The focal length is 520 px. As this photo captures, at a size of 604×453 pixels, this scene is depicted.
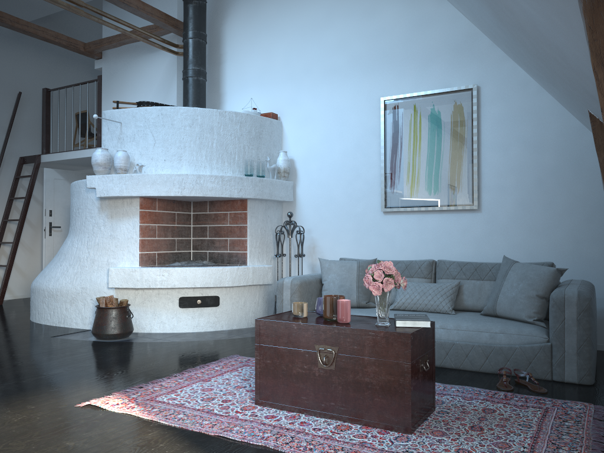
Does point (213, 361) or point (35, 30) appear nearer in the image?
point (213, 361)

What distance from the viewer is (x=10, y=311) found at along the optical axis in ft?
22.4

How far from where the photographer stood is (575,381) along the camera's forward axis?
133 inches

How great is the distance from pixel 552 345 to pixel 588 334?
9.0 inches

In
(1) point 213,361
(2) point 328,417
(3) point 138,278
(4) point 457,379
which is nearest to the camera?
(2) point 328,417

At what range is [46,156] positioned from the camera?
795 cm

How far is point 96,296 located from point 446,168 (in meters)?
3.78

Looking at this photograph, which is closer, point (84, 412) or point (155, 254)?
point (84, 412)

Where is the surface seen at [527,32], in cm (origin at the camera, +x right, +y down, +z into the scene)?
(141, -121, 326)

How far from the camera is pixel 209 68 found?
664cm

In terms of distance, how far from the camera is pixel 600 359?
4.10 meters

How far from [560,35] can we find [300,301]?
2755 mm

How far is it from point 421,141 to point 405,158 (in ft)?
0.75

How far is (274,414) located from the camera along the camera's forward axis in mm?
2822

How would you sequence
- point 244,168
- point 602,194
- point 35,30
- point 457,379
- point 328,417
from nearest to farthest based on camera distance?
point 328,417 → point 457,379 → point 602,194 → point 244,168 → point 35,30

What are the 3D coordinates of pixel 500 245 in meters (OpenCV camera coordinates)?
(1.84, 0.17, 4.86)

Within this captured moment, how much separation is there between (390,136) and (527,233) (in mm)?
1636

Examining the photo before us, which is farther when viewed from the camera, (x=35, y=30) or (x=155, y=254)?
(x=35, y=30)

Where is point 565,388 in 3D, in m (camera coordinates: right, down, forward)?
(1.67, 1.02, 3.31)

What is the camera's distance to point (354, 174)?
18.4ft

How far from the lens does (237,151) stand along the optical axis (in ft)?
18.3

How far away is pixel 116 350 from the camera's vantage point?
4.42 metres

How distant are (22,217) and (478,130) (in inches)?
256
